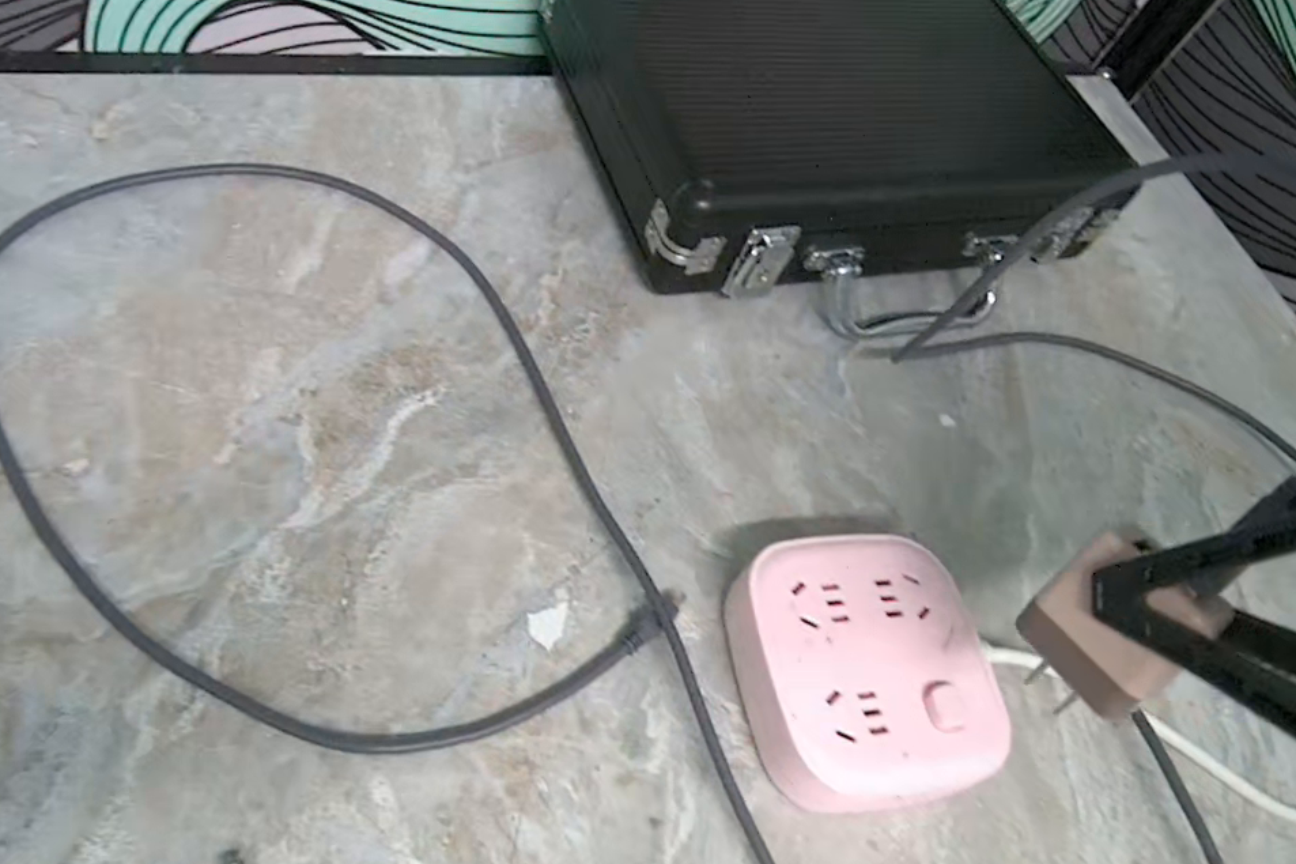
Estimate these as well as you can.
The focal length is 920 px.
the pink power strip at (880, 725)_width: 10.0 centimetres
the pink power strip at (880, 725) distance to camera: 33.8 centimetres
